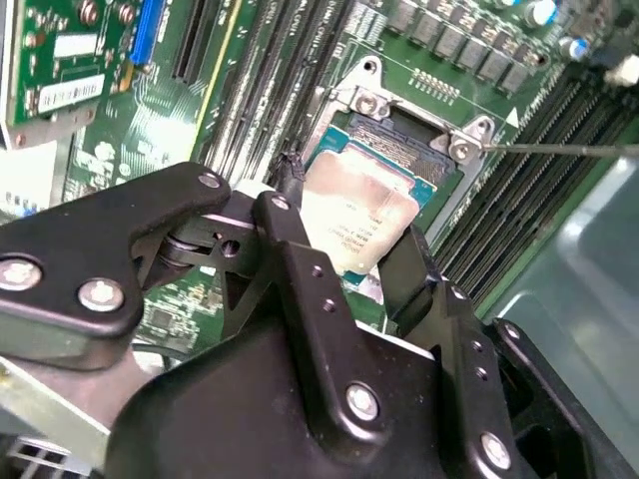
Prompt: Where along the depth axis is the point at [441, 289], counting from the camera, in cm?
Response: 12.1

Prompt: Measured from the camera, is the point at [131, 267] farther than the point at [138, 85]? True or false?
Response: false

Prompt: The point at [347, 165] — depth, in cm?
Response: 14.0

Prompt: Estimate, in the real 3D scene, the distance from the point at [277, 64] to the point at [69, 196]. In cm, please.
Response: 12.1

Prompt: Say how far the point at [441, 289] is from the point at [131, 267]. In cm, please.
Response: 8.8

